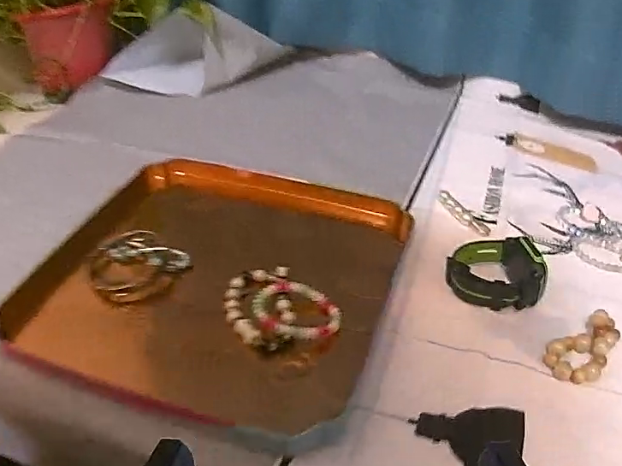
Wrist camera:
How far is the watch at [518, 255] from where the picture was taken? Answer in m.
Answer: Its depth is about 0.372 m.
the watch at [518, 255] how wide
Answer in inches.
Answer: The watch at [518, 255]: about 2.9 in.
